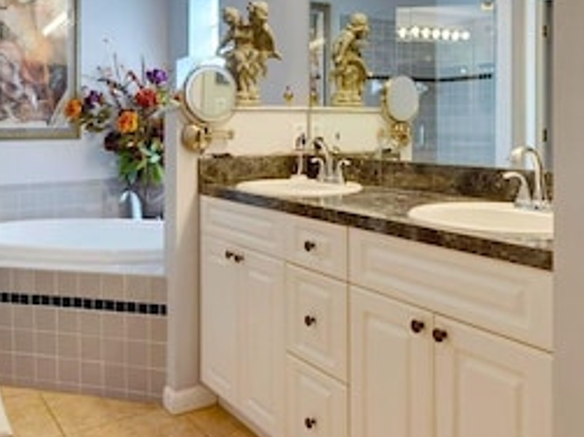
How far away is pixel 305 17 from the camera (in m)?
2.63

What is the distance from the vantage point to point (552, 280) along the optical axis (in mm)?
1154

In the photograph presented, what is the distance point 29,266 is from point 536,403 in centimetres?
214

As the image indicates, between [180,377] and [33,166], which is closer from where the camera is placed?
[180,377]

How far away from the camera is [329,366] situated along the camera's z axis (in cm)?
180

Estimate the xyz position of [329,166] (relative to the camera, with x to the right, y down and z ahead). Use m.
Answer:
(0.15, -0.24, 2.46)

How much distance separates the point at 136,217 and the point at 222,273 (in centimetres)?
162

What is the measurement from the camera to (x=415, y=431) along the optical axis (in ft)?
5.12

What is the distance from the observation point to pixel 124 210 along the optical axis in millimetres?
3794

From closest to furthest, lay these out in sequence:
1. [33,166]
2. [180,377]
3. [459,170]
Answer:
[459,170], [180,377], [33,166]

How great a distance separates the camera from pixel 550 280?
117cm

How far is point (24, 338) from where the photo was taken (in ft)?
8.59

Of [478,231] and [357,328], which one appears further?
[357,328]

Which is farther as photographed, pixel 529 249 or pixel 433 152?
pixel 433 152

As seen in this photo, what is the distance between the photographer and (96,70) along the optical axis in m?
3.63

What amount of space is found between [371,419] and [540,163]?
0.87 meters

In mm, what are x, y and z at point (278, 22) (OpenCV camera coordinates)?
(-76, -1000, 2802)

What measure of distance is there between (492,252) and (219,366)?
1.36m

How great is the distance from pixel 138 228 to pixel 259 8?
1686 millimetres

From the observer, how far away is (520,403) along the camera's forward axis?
130 centimetres

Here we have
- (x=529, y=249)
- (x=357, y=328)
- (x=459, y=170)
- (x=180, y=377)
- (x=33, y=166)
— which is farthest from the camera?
(x=33, y=166)

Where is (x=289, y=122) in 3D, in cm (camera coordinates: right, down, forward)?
(-2, -44, 252)

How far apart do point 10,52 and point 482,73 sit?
109 inches
